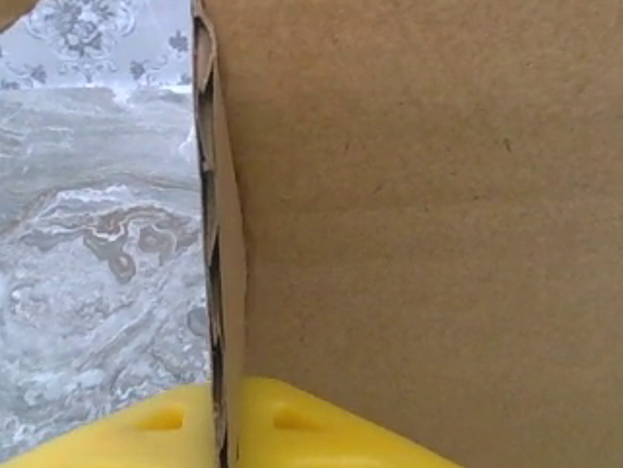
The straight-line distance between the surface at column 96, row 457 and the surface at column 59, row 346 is 9.1 inches.
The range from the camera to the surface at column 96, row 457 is 2.9 inches.
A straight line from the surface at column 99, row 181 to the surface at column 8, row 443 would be 5.8 inches long.
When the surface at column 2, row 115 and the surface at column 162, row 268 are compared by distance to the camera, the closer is the surface at column 162, row 268.
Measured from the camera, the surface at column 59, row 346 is 11.4 inches away.
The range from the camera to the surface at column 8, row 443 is 10.2 inches.
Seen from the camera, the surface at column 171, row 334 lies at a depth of 11.7 inches.
